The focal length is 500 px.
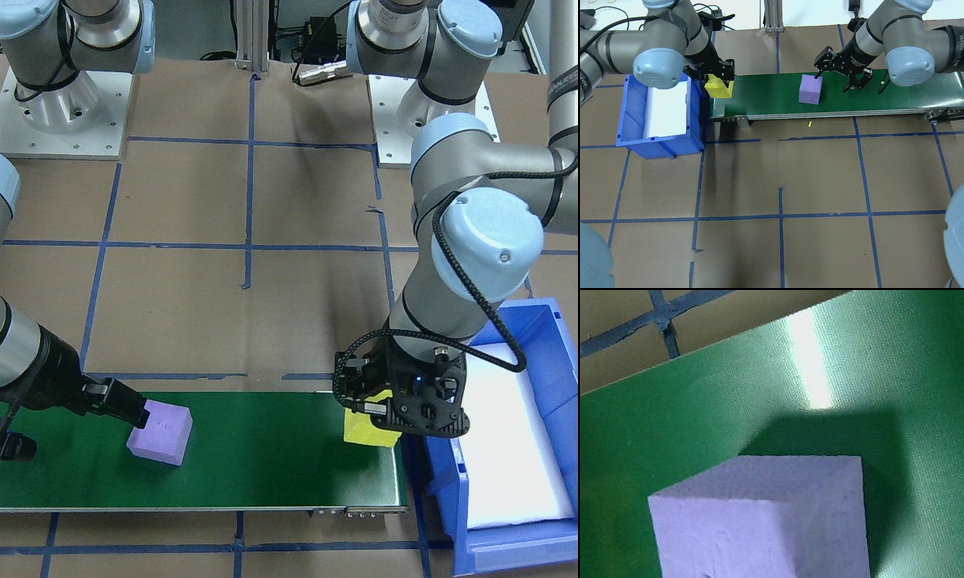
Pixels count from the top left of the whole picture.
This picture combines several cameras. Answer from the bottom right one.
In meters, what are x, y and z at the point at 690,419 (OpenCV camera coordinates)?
(-0.039, -0.007, 0.249)

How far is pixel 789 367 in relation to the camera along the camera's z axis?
0.712 feet

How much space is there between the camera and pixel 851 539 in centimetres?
20.3

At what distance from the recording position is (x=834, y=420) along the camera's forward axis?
212mm

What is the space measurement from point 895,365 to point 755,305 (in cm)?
12.6

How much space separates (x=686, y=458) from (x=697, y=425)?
0.020 m

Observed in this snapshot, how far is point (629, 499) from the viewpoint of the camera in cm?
28.0

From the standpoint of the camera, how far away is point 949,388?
0.610 feet

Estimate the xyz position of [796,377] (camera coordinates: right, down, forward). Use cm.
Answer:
(1.1, -2.4, 21.6)

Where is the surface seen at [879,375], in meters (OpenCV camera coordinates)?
(0.043, -0.024, 0.198)

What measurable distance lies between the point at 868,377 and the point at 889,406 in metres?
0.015

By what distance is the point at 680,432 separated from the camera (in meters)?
0.254

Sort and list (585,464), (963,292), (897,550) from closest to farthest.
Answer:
1. (963,292)
2. (897,550)
3. (585,464)

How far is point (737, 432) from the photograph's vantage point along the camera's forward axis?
9.35 inches

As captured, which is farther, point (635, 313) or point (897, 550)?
point (635, 313)

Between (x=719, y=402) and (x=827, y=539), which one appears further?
(x=719, y=402)

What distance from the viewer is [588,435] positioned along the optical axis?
284 mm

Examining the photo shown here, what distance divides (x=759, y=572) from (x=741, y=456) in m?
0.070

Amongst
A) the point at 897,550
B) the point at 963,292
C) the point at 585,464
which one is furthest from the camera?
the point at 585,464

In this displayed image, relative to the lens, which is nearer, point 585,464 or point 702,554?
point 702,554

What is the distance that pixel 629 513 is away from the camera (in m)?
0.282

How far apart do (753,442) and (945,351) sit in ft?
0.318

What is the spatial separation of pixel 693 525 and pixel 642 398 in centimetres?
9.5
